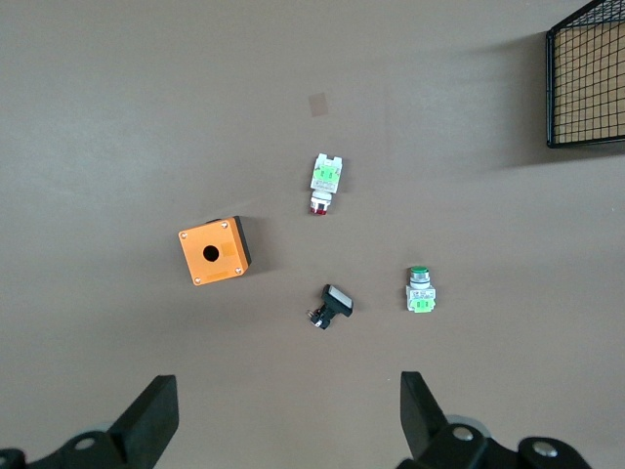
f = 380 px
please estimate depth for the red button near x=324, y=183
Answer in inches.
21

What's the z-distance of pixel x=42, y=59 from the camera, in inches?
21

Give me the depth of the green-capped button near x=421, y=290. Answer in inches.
22

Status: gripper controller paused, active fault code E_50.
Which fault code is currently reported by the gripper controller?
The reported fault code is E_50.

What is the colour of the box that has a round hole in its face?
Orange

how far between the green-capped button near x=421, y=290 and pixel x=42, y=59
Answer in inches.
25

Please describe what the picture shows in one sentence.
The picture shows an orange box with a round hole, two white and green button components, a small black component and part of a wire basket on a plain grey surface, with two dark gripper fingers at the lower edge.

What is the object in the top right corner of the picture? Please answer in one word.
Basket

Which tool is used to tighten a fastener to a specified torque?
A torque wrench

